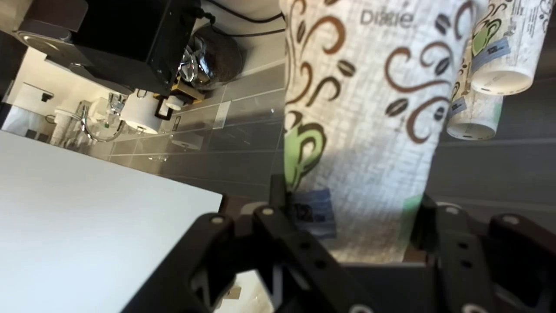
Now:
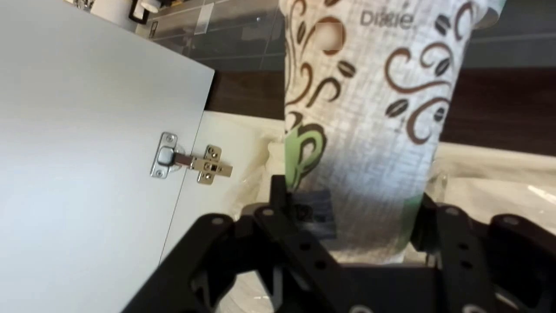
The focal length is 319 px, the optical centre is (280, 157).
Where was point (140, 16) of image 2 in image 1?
[164, 114]
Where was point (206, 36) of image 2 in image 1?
[223, 131]
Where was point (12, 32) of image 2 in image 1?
[37, 192]
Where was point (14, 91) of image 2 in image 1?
[32, 246]
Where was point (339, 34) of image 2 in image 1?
moved
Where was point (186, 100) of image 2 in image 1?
hidden
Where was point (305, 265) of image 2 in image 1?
on the gripper
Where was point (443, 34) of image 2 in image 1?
moved
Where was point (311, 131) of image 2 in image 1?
moved
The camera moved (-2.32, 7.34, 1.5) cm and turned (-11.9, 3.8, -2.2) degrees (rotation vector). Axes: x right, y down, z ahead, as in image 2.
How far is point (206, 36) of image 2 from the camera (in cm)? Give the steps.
Match in image 1: (223, 131)
Lens distortion: small
Corrected for the turn = (223, 131) rotated by (11.9, -3.8, 2.2) degrees = (200, 58)
Shift in y = 58 − 36 = 22 px
Pixels from centre = 58 − 157 = -99 px
Depth = (focal length × move down − pixels from centre × move ahead) / shift = (319 × 7.34 − (-99) × 1.5) / 22 = (2341.46 − (-148.5)) / 22 = 2489.96 / 22 = 113.2 cm
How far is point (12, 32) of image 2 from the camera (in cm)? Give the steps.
Match in image 1: (37, 192)
Lens distortion: small
Corrected for the turn = (37, 192) rotated by (11.9, -3.8, 2.2) degrees = (1, 115)
Shift in y = 115 − 32 = 83 px
Pixels from centre = 115 − 157 = -42 px
Depth = (focal length × move down − pixels from centre × move ahead) / shift = (319 × 7.34 − (-42) × 1.5) / 83 = (2341.46 − (-63)) / 83 = 2404.46 / 83 = 29.0 cm
